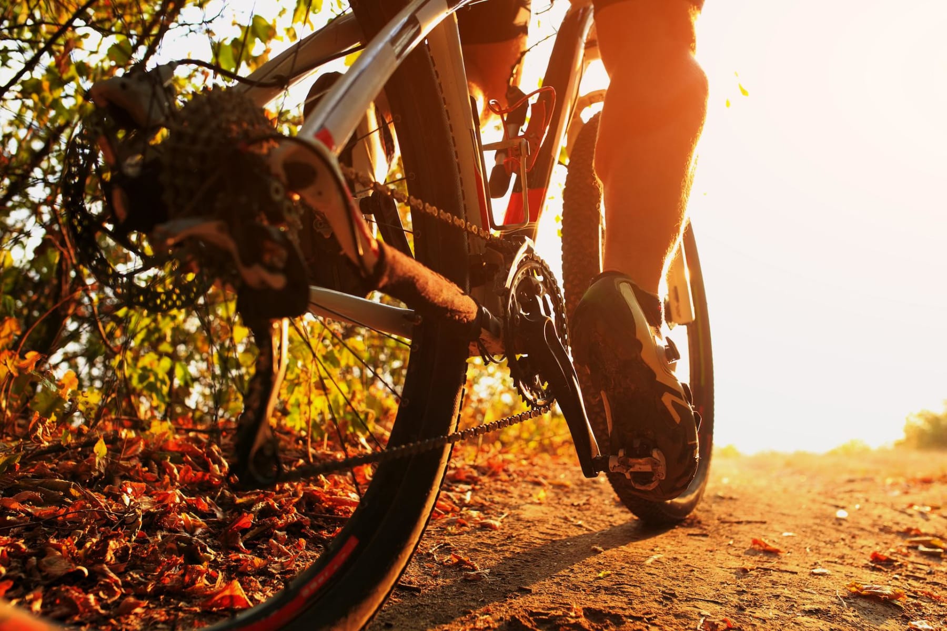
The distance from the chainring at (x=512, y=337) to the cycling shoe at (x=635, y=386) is 142 millimetres.
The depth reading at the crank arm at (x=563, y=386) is 911 millimetres.
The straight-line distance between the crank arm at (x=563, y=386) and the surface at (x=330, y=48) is 413 millimetres.
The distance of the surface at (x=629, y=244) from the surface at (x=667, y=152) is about 105 millimetres.
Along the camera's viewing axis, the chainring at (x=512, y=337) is 893 millimetres out.
